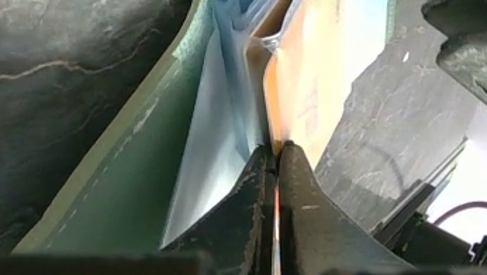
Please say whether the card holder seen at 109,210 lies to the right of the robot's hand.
Nope.
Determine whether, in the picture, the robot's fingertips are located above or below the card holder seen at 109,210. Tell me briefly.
The robot's fingertips appear above the card holder seen at 109,210 in the picture.
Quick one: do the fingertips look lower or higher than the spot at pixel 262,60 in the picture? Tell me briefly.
In the picture, the fingertips appear lower than the spot at pixel 262,60.
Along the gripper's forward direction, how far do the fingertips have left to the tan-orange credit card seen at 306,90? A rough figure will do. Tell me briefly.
Roughly 2 cm ahead of the tips.
